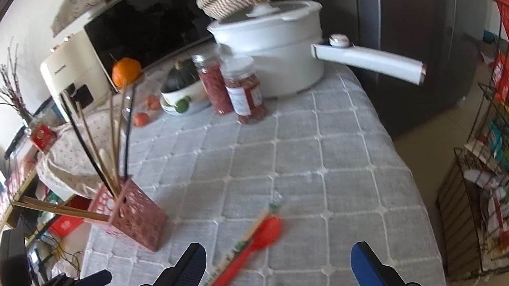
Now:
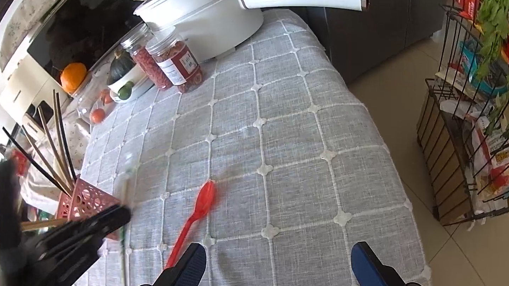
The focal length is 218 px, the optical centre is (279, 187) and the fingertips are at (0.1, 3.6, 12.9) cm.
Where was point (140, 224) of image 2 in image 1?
[185, 242]
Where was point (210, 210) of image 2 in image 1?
[271, 243]
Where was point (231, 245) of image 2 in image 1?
[290, 277]
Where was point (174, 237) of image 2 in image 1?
[227, 261]
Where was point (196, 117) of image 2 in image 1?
[258, 151]
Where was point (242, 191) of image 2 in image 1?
[305, 230]
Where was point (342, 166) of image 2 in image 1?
[393, 221]
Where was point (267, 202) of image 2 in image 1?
[328, 244]
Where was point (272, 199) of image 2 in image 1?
[332, 241]
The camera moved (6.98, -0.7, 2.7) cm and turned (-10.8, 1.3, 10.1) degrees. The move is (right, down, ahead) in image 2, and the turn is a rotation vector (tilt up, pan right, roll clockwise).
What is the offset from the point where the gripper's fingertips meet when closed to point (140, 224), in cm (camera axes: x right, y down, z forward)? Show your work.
In image 1: (185, 242)
Lens distortion: too large to triangulate
Depth ~ 26.0 cm
Right of the camera ~ -19.7 cm
Down from the camera ~ 5.3 cm
From the fingertips = (right, down, depth) - fingertips = (-19.7, 5.3, 26.0) - (0.1, 3.6, 12.9) = (-19.8, 1.7, 13.1) cm
Would closing now pinch that exact spot? no
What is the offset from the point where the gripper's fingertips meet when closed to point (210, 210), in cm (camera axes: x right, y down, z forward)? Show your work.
In image 1: (271, 243)
Lens distortion: small
Without the rotation = (271, 243) rotated by (10.8, -1.3, -10.1) degrees = (272, 202)
Shift in x = 272 - 210 = 62 px
Pixels from centre = 272 - 279 = -7 px
Depth = (focal length * move right - pixels from centre * move ahead) / shift = (218 * 6.98 - (-7) * 2.7) / 62 = (1521.64 - (-18.9)) / 62 = 1540.54 / 62 = 24.8 cm
Right of the camera ~ -8.1 cm
Down from the camera ~ 2.8 cm
From the fingertips = (right, down, depth) - fingertips = (-8.1, 2.8, 24.8) - (0.1, 3.6, 12.9) = (-8.2, -0.8, 11.9) cm
Would closing now pinch that exact spot? no
